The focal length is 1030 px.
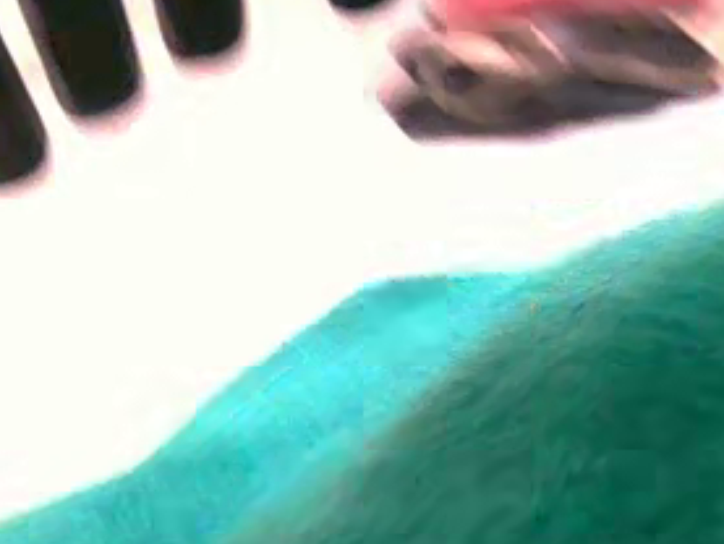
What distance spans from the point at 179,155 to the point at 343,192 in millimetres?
226

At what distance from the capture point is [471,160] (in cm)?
63.0

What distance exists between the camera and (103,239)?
80.5 centimetres

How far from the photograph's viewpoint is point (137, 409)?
443 millimetres

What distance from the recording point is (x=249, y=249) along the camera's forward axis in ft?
2.115

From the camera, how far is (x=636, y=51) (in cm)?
55.8

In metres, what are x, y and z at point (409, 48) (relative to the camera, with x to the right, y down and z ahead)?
(0.031, -0.149, 0.699)

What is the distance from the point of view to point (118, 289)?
2.255ft

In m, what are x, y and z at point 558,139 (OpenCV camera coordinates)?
(0.111, -0.075, 0.589)

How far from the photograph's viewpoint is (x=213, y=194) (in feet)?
2.884

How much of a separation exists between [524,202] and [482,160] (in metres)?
0.117

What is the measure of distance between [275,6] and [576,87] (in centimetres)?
43.4

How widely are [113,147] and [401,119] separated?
242 mm

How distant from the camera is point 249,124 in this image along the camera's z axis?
91.4 centimetres

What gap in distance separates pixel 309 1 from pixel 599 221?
597mm

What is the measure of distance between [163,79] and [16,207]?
17.1cm

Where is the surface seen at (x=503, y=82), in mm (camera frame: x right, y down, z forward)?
(83, -111, 612)

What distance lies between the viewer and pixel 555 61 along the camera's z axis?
58.0cm
